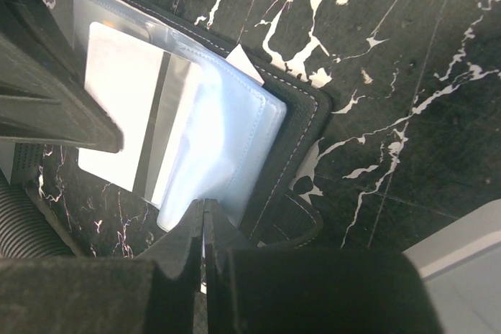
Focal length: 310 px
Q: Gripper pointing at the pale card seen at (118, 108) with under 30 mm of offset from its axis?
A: nope
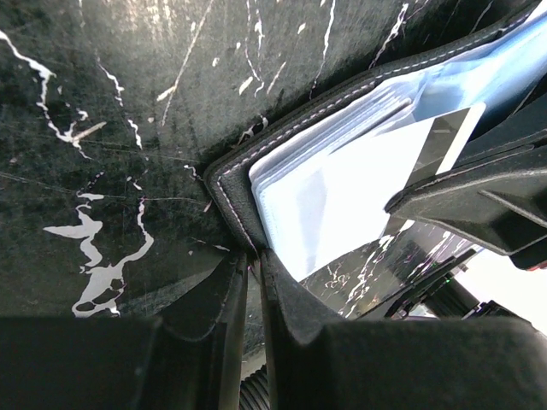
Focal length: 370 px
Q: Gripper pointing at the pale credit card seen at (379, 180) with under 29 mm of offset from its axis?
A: nope
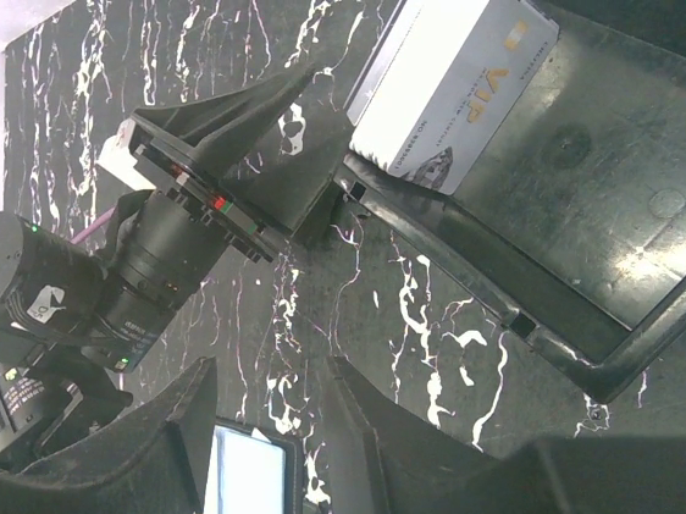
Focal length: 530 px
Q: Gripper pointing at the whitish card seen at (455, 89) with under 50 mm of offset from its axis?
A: nope
